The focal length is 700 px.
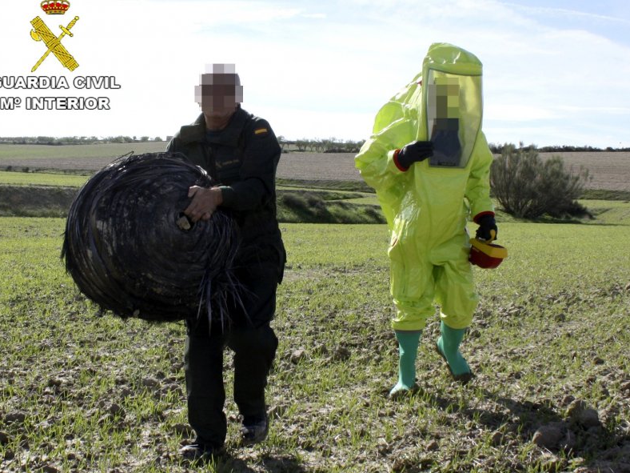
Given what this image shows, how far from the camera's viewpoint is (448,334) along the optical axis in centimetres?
521

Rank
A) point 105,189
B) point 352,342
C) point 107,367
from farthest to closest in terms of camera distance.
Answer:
point 352,342 → point 107,367 → point 105,189

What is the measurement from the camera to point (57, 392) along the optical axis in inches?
192

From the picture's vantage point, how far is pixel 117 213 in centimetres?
340

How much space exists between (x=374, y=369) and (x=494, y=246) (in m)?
1.50

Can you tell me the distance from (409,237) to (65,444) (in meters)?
2.50

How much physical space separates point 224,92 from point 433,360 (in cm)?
314

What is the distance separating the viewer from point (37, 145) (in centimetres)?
7657

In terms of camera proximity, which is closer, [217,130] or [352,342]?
[217,130]

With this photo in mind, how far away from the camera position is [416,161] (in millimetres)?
4685

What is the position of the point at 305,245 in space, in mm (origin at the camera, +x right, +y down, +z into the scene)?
(-232, 225, 18005)

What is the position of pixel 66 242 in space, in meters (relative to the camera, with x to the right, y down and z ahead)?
(-1.22, 0.03, 3.50)

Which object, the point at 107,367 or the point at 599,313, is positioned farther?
the point at 599,313

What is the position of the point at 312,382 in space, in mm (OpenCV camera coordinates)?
(-20, 1088, 5231)

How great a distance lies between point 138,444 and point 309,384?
1494 mm

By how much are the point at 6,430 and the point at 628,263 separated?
1269 cm

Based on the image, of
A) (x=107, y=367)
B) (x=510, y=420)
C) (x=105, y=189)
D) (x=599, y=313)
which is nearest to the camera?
(x=105, y=189)

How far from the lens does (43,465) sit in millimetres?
3671

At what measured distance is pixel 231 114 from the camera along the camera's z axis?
3.95 meters

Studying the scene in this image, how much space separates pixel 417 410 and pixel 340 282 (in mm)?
5772

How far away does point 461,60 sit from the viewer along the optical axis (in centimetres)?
482

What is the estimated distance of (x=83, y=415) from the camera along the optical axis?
440 cm

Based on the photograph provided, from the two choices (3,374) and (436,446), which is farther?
(3,374)
